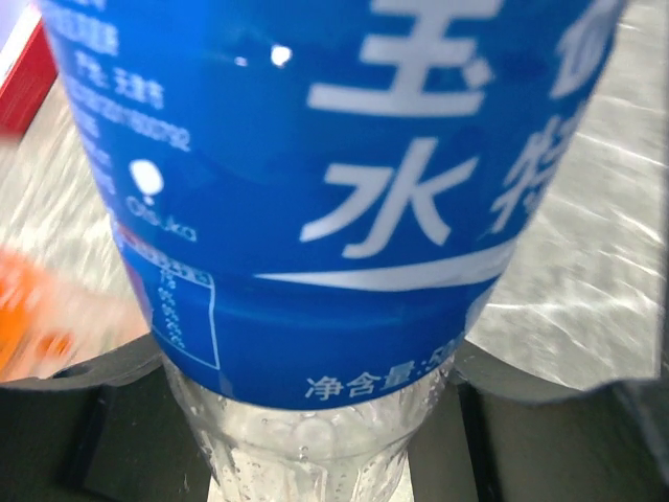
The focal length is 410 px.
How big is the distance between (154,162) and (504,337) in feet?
0.81

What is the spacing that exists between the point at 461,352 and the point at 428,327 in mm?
34

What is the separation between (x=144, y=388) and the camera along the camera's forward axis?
0.247 ft

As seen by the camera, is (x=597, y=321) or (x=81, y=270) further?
(x=81, y=270)

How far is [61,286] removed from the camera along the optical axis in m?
0.18

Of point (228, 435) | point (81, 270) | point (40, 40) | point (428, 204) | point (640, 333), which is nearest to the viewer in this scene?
point (428, 204)

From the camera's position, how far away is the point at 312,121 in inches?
1.64

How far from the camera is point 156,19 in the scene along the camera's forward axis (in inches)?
1.48

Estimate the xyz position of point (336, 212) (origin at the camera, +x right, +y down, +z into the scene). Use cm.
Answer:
(0.0, -0.5, 4.7)

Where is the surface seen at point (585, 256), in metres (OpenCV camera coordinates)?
(0.157, 0.002, 0.252)

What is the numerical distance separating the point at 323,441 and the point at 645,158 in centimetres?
29.5

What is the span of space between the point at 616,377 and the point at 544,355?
3.7 centimetres

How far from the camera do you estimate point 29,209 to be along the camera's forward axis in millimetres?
437

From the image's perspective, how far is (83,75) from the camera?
0.04 metres

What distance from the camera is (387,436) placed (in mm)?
82

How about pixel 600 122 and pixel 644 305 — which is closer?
pixel 644 305

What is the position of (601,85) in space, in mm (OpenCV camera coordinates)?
(193, -121, 291)

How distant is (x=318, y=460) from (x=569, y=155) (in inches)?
11.05

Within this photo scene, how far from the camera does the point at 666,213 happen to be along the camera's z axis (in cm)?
24.9

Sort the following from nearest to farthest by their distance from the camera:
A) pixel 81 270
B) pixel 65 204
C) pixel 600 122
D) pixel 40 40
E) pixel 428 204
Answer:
pixel 428 204, pixel 600 122, pixel 81 270, pixel 65 204, pixel 40 40

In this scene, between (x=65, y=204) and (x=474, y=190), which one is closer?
(x=474, y=190)

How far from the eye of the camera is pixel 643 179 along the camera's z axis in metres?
0.26

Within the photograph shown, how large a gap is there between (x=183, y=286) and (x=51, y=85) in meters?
0.61
